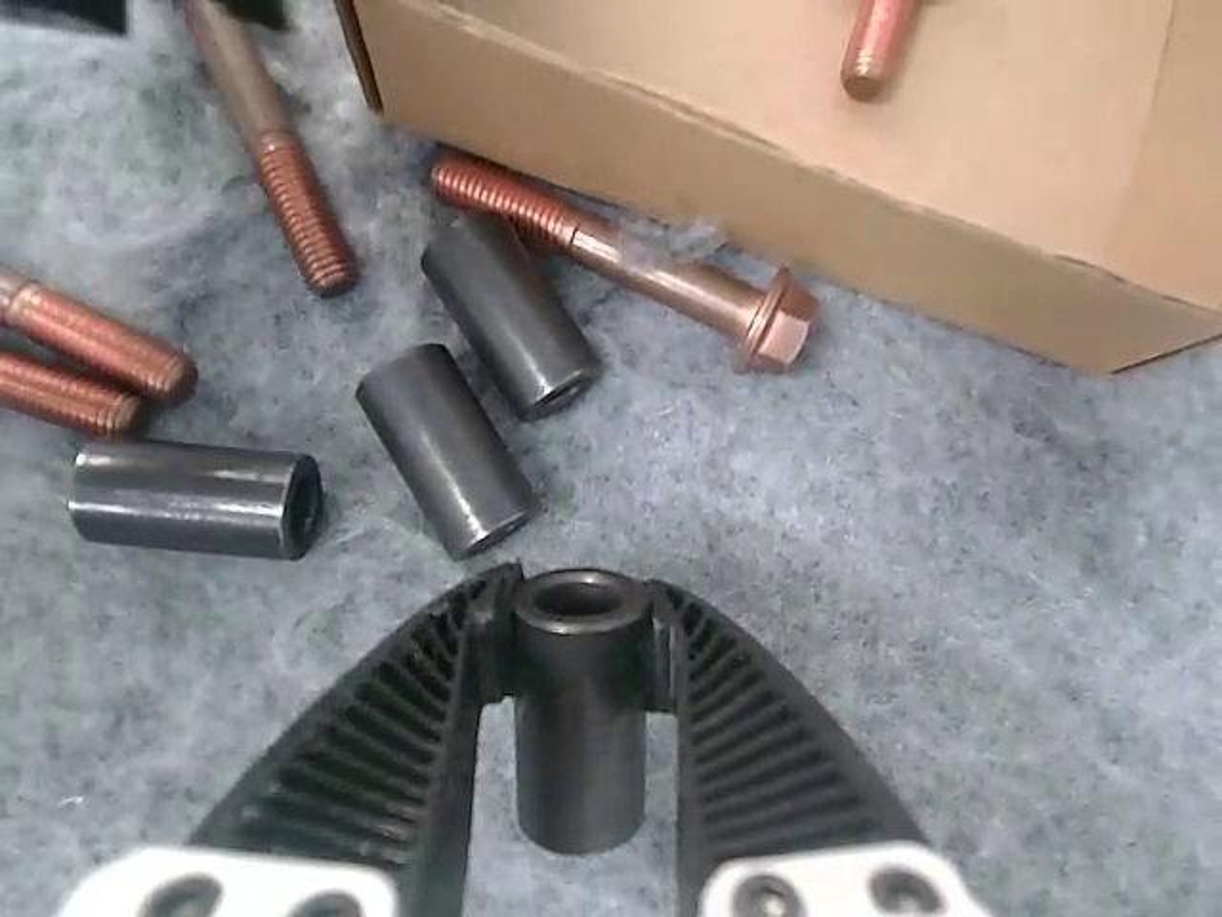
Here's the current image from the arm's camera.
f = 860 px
Prompt: Length of the sleeve at <575, 746>? No need to be exact.
Response: 4cm

Prompt: Measured side to side, is the sleeve at <575, 746> larger than 0.79cm? Yes or no?
Response: yes

